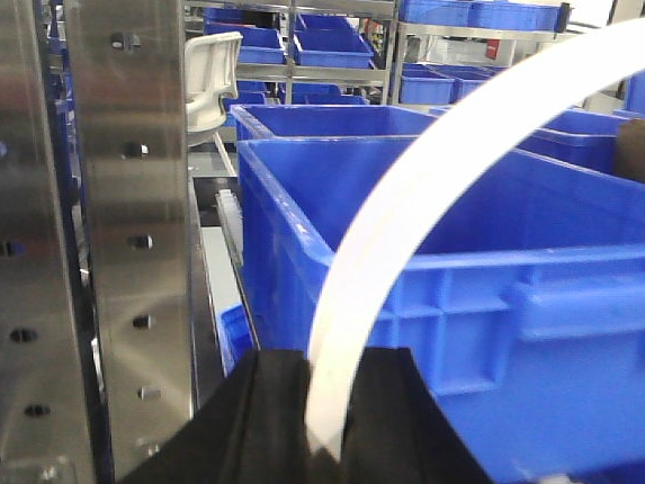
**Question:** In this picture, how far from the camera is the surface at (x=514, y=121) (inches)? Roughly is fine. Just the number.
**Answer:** 4

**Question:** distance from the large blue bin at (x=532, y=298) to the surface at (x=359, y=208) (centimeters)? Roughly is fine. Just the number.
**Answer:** 42

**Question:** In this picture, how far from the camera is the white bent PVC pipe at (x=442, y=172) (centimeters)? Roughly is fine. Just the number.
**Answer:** 10

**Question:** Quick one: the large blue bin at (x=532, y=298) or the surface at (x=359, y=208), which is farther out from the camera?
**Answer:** surface at (x=359, y=208)

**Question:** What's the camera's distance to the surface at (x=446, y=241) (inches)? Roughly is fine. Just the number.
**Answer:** 29

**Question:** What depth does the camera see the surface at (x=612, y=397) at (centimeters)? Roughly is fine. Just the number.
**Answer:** 35

